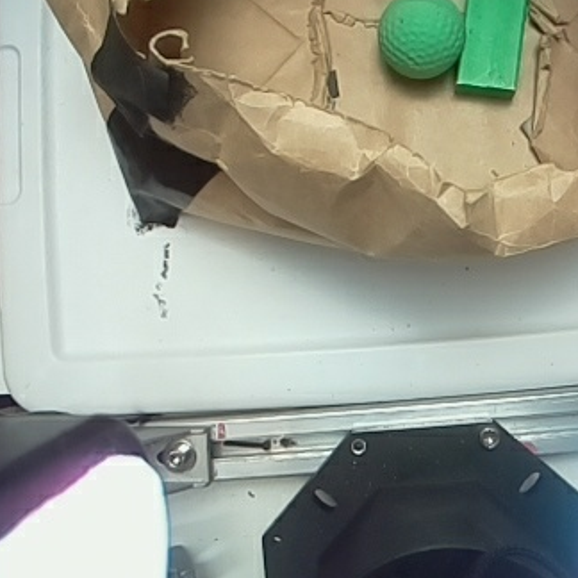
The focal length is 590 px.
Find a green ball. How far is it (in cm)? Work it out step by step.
Position in the image: (420, 34)
Edges: (379, 34), (462, 34)
Span in the image = 462 - 379 = 83 px
Real span ≈ 3.8 cm
Depth = focal length * real span / span in the image = 590 * 3.8 / 83 = 27.0 cm
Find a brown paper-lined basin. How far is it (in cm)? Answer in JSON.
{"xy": [402, 209], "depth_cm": 18.1}
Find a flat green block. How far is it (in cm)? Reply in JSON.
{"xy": [493, 27], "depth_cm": 27.3}
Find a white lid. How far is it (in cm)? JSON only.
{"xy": [402, 320], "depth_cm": 28.3}
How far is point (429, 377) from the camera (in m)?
0.281
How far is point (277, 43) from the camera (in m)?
0.287
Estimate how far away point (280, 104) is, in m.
0.178
